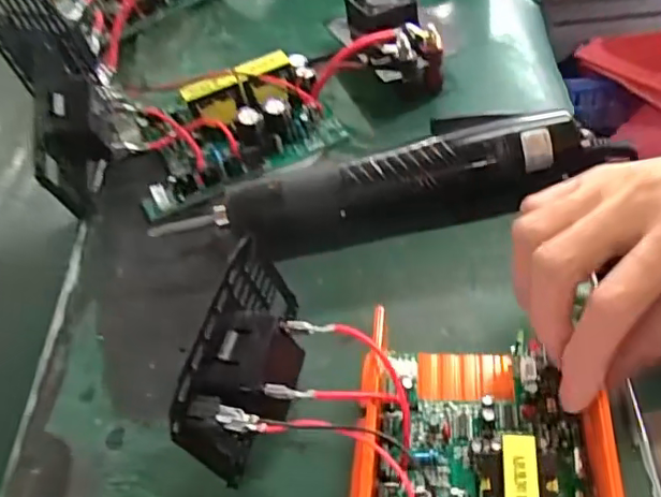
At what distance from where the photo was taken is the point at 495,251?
0.33 meters

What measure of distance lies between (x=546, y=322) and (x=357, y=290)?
11.5 cm

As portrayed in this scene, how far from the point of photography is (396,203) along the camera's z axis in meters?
0.34

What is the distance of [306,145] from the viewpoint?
1.286 feet

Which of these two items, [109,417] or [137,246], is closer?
[109,417]

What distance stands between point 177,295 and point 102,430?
0.246 feet

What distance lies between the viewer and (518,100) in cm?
40.5

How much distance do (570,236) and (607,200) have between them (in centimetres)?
2.6

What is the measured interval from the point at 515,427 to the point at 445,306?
74 mm

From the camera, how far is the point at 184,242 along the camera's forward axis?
1.172 ft

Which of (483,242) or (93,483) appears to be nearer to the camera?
(93,483)

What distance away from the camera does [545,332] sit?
237mm

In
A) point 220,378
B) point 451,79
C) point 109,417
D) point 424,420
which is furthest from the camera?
point 451,79

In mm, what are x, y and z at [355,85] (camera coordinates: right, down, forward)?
(18, -108, 409)

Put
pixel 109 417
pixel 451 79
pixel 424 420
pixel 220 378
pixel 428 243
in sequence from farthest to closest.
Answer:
pixel 451 79, pixel 428 243, pixel 109 417, pixel 424 420, pixel 220 378

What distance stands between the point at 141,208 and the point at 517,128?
220 millimetres

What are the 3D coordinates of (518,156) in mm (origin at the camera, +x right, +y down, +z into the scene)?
(103, -50, 325)

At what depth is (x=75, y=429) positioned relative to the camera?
301mm

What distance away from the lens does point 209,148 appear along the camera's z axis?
0.40 m

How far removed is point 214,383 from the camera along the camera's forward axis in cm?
24.2

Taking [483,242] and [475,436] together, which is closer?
[475,436]

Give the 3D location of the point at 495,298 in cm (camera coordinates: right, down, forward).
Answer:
(8.6, 2.6, 31.2)

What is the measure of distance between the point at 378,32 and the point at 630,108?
0.87m
